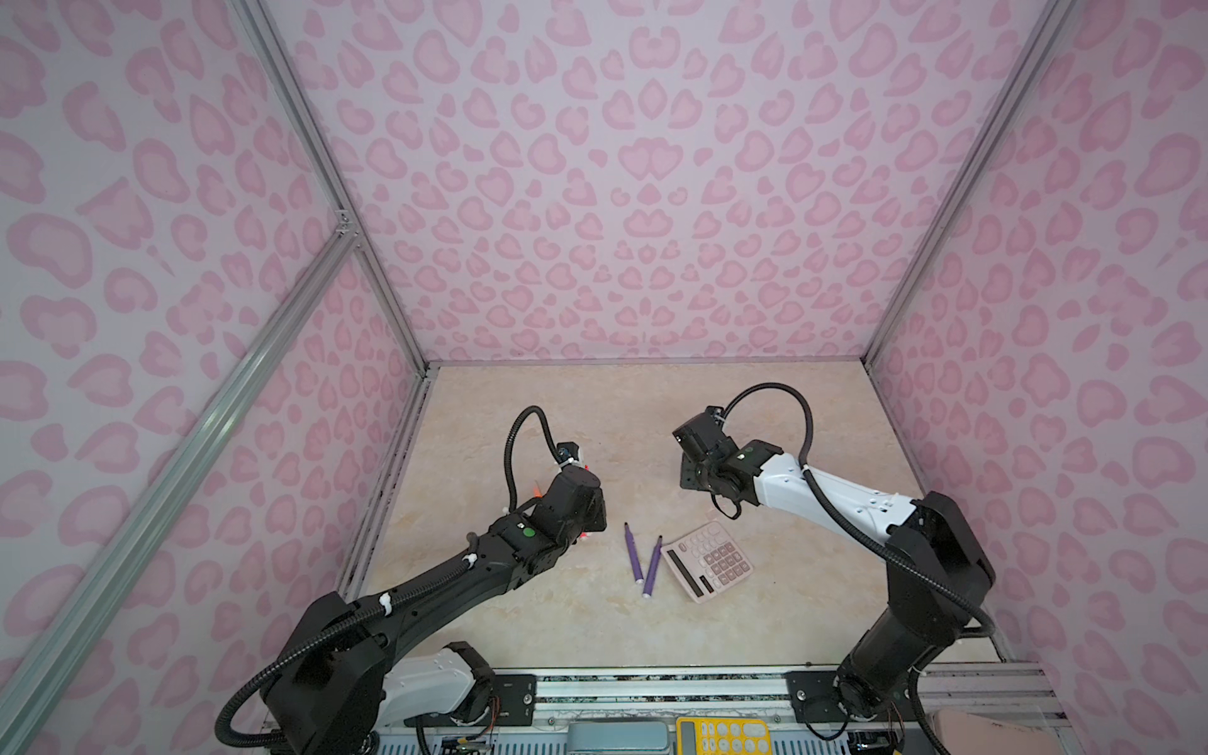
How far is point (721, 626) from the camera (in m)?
0.83
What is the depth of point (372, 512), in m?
1.02
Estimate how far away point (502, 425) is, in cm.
110.7
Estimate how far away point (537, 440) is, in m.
1.09
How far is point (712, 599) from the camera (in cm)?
83.2
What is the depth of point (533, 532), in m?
0.61
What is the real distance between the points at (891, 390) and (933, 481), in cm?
25.6
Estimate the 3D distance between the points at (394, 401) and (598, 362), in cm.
51.6
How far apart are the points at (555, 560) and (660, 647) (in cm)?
31.3
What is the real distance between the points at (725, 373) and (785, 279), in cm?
26.9
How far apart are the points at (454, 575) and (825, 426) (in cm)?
89.7
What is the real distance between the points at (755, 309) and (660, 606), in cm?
71.6
